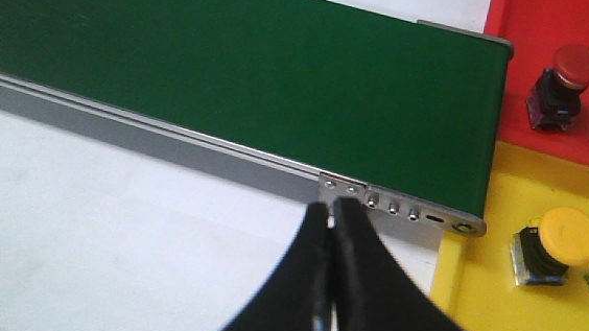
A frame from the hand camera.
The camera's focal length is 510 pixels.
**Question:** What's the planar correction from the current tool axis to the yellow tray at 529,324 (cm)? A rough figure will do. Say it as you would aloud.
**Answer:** Right: thirteen centimetres, down: twenty centimetres.

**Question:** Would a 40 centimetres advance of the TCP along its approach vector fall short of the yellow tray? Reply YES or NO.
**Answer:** NO.

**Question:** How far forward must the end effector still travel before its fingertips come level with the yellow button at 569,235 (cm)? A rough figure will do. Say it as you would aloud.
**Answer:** Seventeen centimetres.

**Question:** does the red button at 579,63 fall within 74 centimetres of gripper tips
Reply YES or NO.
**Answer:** YES.

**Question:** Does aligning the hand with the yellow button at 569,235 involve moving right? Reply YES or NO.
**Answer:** YES.

